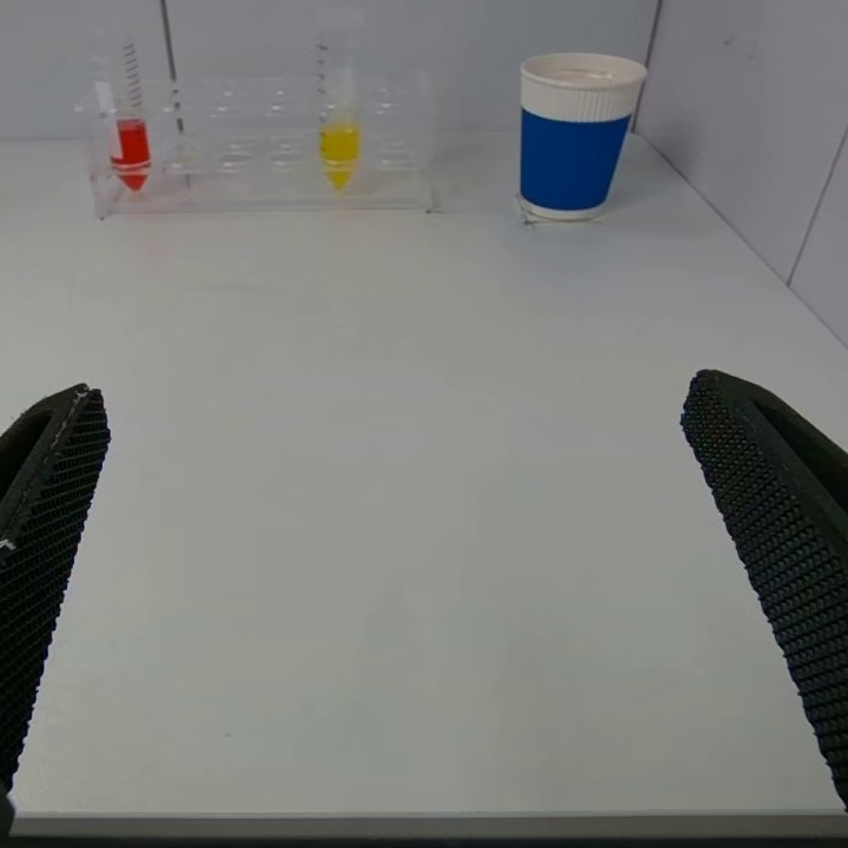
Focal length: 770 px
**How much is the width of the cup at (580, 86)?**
6.2 cm

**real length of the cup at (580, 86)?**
11.3 cm

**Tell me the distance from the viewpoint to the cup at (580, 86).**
45.4 cm

